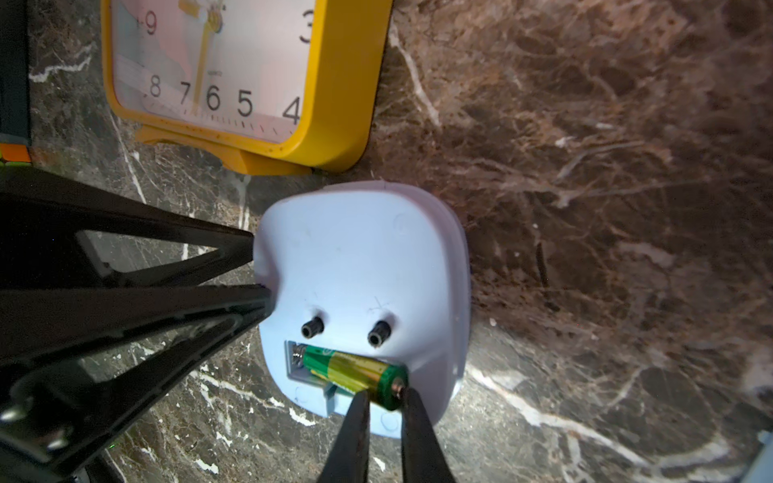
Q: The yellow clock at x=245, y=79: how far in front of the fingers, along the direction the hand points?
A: That'd be 3.1 inches.
